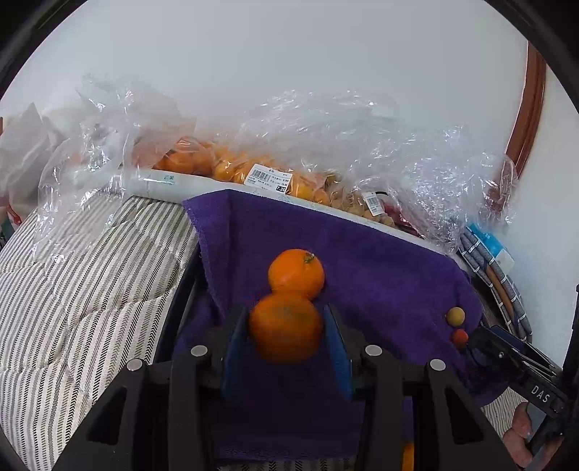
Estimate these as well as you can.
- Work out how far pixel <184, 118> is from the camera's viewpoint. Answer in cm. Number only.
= 27.0
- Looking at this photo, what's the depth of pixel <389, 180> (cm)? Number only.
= 30.2
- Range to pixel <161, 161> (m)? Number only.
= 0.221
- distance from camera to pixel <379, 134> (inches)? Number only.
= 12.0
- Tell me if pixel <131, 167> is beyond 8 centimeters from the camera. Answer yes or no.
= yes
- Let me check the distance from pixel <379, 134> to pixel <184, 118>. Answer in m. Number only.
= 0.312
